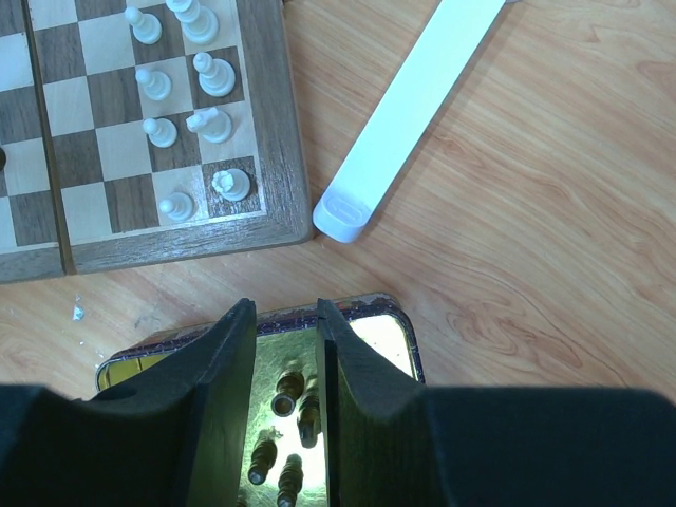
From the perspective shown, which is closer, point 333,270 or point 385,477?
point 385,477

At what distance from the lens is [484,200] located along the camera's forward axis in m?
0.272

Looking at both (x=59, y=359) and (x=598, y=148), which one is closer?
(x=598, y=148)

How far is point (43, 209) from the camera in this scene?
0.841 feet

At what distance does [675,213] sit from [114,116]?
0.323 metres

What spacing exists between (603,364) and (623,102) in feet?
0.492

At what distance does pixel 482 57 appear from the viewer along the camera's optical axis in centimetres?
26.6

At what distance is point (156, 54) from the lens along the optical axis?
9.74 inches

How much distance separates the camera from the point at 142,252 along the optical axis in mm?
256

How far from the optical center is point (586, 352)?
276 mm

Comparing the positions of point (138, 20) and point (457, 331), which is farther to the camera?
point (457, 331)

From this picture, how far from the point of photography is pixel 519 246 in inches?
10.76

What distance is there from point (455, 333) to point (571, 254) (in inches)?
3.17

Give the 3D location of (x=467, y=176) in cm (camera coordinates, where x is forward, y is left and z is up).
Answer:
(27.1, -7.5, 4.5)

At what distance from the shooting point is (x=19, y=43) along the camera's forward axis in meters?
0.249

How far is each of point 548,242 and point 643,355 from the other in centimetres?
8.5

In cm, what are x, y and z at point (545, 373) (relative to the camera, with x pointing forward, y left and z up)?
(27.9, -12.2, -7.1)

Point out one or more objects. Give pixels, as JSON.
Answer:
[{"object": "yellow tray", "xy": [166, 343]}]
